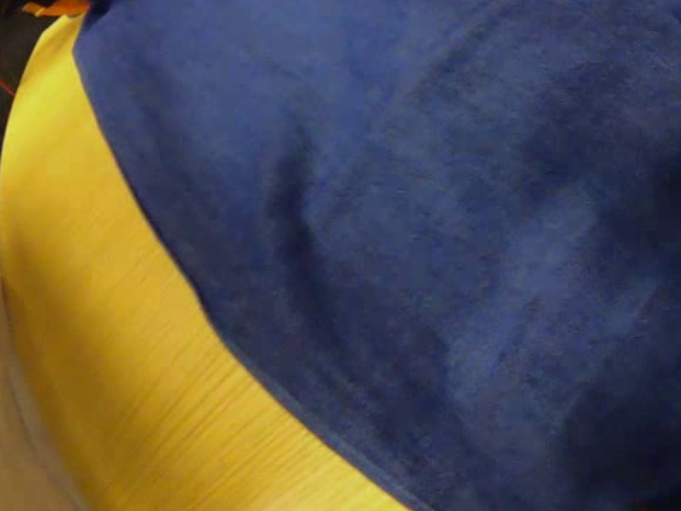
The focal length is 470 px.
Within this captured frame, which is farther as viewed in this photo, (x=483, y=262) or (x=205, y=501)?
(x=205, y=501)

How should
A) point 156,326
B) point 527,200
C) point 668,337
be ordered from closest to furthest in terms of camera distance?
point 668,337, point 527,200, point 156,326

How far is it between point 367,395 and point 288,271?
5.6 cm

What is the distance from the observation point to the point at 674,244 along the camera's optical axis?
111 millimetres

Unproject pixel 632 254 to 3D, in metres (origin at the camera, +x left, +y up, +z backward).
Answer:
(-0.085, 0.003, -0.115)

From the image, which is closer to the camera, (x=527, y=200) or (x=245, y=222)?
(x=527, y=200)

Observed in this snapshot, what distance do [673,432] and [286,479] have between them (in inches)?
5.33

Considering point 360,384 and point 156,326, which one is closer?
point 360,384

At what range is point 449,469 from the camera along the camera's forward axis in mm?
123

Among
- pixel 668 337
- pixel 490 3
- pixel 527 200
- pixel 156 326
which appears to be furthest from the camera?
pixel 156 326

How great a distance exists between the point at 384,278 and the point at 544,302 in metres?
0.051

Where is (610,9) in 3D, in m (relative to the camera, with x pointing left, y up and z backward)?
(-0.092, 0.123, -0.138)

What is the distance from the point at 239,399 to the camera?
6.39 inches

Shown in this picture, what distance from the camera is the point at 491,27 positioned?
15.2 cm

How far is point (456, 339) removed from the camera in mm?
132

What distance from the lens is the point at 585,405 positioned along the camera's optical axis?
11.1cm

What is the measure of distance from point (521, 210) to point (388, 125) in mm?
60

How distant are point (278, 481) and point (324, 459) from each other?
25 mm

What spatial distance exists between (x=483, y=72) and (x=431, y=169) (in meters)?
0.047

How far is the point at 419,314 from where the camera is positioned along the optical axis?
0.139 m

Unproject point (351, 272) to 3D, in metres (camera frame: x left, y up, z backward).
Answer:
(-0.004, -0.006, -0.152)

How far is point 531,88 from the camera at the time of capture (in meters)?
0.138

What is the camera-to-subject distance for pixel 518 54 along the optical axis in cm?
14.4
